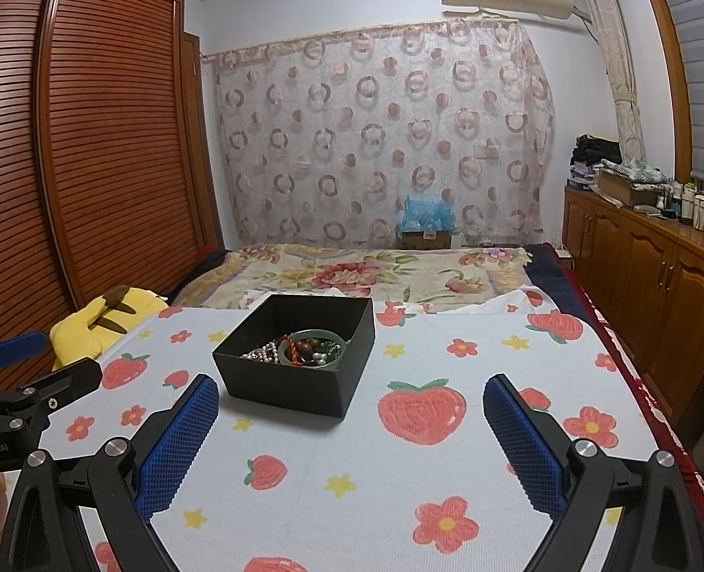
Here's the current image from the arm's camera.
Tell me whether the cloth at (353,487) is closer to the camera than the black box at (295,386).
Yes.
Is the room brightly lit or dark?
Fairly brightly lit
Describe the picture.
A gripper with blue pads faces a black open box of beaded jewelry on a strawberry-patterned cloth, with a floral-covered bed, a patterned curtain and wooden cabinets around it.
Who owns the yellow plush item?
The photo can't show who owns it.
